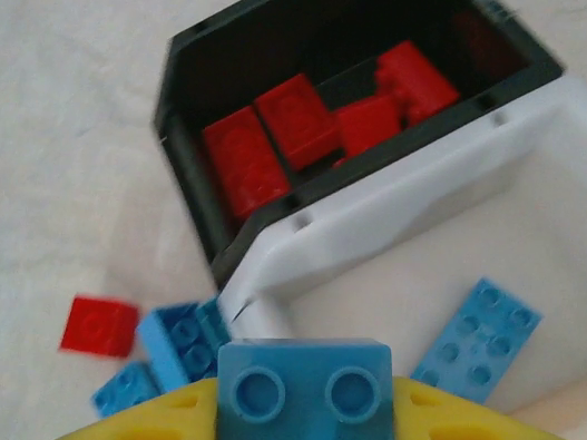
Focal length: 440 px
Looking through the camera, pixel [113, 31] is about 36 cm away.
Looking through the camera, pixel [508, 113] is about 18 cm away.
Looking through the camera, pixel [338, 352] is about 7 cm away.
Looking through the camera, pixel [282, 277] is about 20 cm away.
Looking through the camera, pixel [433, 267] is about 23 cm away.
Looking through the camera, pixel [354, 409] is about 7 cm away.
